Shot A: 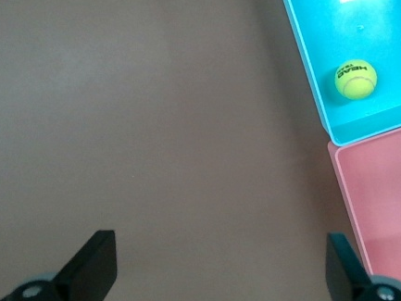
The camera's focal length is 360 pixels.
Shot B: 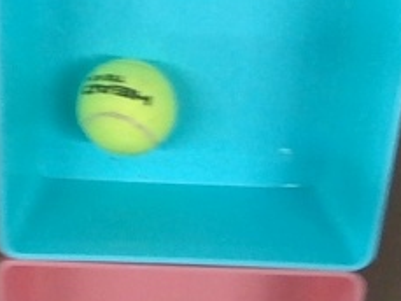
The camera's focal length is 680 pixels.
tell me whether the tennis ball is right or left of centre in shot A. Right.
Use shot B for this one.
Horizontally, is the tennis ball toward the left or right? Left.
